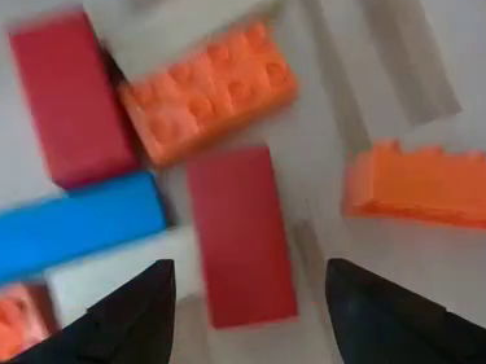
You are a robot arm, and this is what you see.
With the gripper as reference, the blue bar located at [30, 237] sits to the left.
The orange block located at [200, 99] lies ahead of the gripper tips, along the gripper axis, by 6.6 centimeters.
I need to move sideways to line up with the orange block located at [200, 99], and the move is 1.5 centimeters left.
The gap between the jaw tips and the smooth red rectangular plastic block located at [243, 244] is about 3.3 centimeters.
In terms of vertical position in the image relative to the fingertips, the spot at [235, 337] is further down.
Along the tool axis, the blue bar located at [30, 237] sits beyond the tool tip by 4.4 centimeters.
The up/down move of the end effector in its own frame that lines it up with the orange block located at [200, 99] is 4.0 centimeters up.
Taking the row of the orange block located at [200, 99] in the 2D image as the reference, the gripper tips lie below it.
